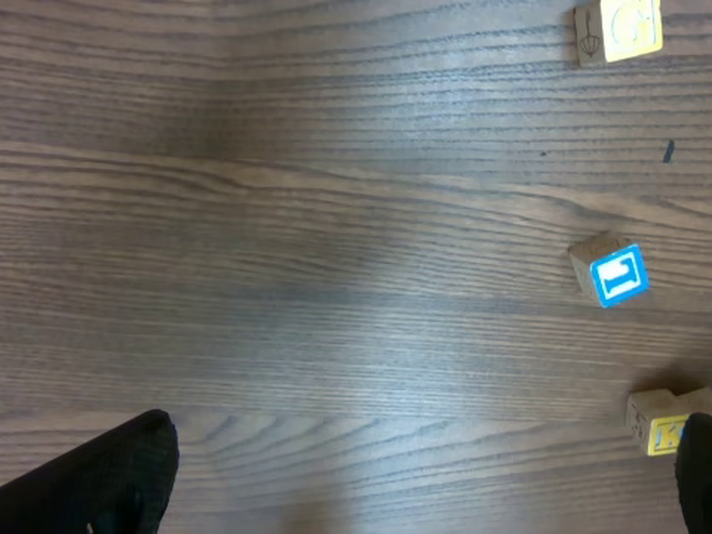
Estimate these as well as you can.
Robot, how far are your fingertips from the block at pixel (617, 24)?
Answer: 22.7 centimetres
How far does the blue-framed end cube at pixel (617, 272) sit to either side of the jaws?
Answer: right 11.3 centimetres
What's the z-distance of the blue-framed end cube at pixel (617, 272) from the camera?
Answer: 27.5 centimetres
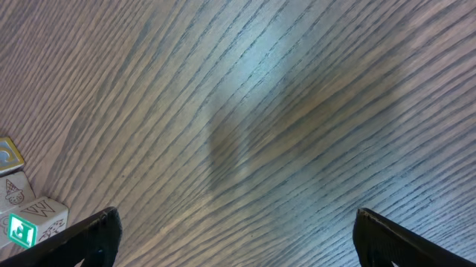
Robot, how far are your fingertips from the whitish block at pixel (17, 195)?
Answer: 24.5 centimetres
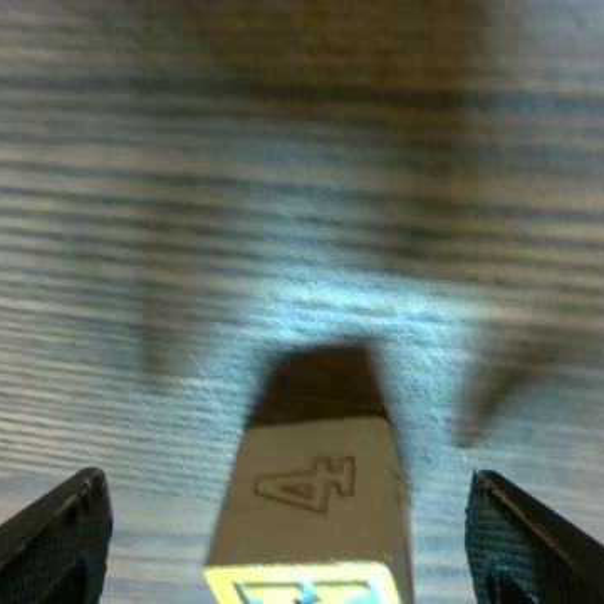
Robot, how far are your fingertips from the block at pixel (311, 542)?
Answer: 1.3 centimetres
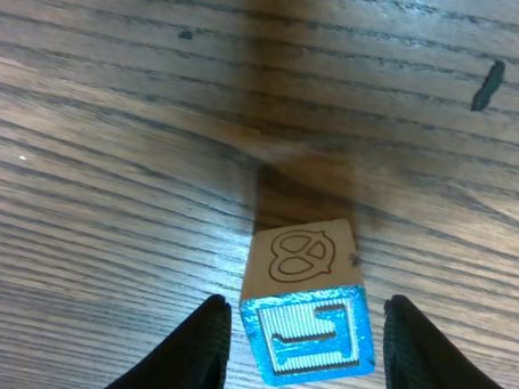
Robot, how far are your fingertips from the block at pixel (305, 314)?
Answer: 0.7 centimetres
